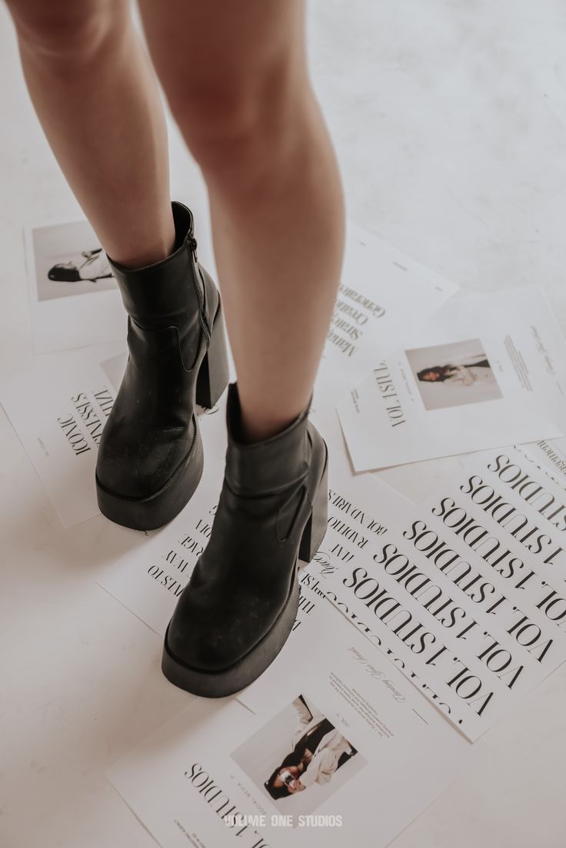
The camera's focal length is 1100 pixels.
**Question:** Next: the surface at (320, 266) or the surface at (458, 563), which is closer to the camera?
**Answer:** The surface at (320, 266)

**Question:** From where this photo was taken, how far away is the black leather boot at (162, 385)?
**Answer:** 34.9 inches

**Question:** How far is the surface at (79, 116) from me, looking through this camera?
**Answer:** 30.6 inches

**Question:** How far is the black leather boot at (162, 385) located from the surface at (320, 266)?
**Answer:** 10.0 inches

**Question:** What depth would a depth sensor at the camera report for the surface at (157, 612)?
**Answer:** 34.7 inches

